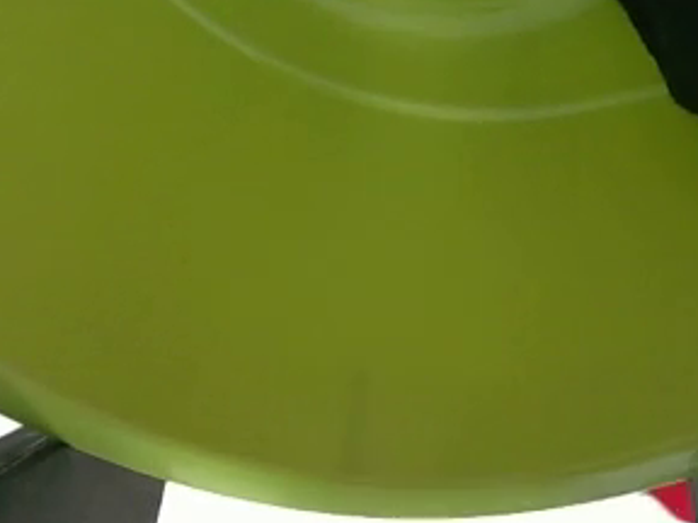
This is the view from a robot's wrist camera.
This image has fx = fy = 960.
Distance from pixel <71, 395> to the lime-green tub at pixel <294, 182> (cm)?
About 4 cm
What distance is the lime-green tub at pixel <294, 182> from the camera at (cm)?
About 13 cm
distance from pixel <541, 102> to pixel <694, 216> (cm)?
About 3 cm
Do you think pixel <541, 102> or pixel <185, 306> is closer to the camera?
Pixel <185, 306>
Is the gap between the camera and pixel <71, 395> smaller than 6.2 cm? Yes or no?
No
